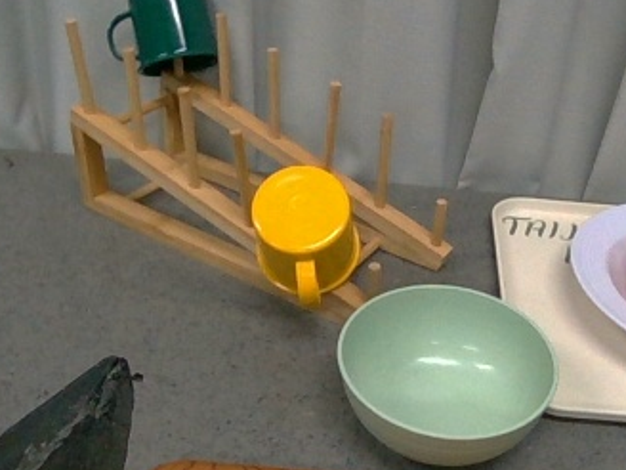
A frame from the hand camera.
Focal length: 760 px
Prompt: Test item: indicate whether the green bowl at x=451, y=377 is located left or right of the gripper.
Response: Right.

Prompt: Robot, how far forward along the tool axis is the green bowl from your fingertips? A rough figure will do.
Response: About 33 centimeters.

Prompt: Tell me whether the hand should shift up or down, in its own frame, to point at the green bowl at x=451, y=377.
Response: Down.

